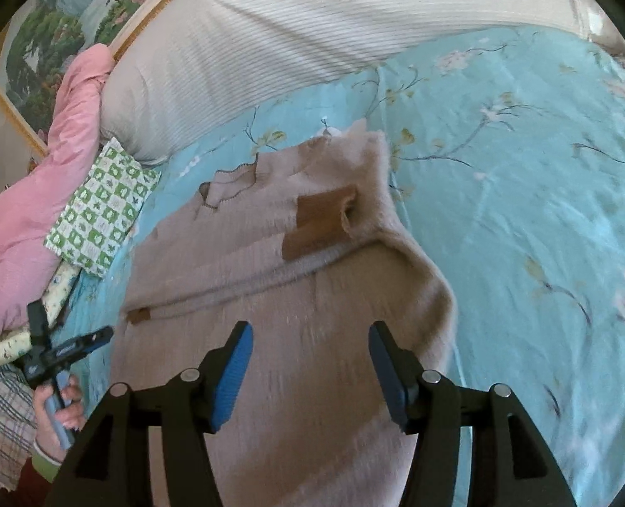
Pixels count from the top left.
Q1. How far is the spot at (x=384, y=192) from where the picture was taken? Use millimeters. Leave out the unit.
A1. 218

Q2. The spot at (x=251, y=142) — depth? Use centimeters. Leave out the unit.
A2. 44

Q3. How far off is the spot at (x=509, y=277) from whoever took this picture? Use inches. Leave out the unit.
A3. 5

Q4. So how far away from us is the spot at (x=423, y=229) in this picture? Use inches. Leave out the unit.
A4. 8

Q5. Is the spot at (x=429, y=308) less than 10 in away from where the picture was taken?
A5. yes

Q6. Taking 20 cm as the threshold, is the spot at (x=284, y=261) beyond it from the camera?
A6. yes

